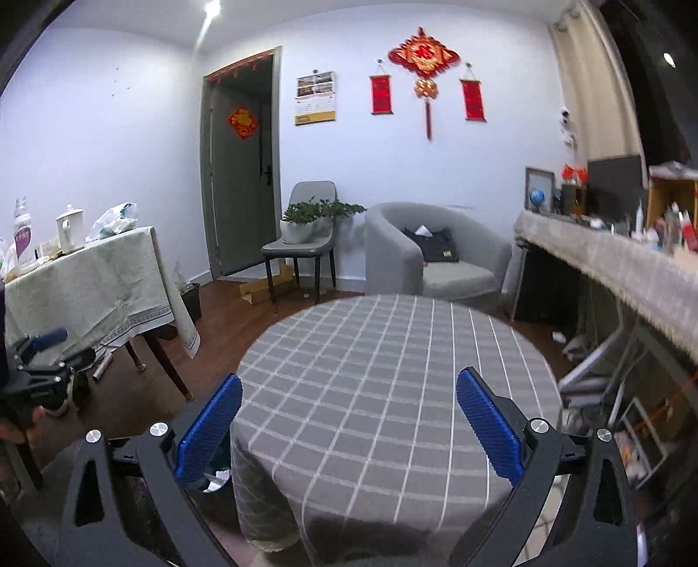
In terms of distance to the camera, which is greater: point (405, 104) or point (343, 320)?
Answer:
Point (405, 104), I'd say.
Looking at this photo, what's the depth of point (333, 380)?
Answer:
Around 35 centimeters.
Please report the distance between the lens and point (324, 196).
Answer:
It's 175 centimeters away.
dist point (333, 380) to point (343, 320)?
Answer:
Around 17 centimeters.
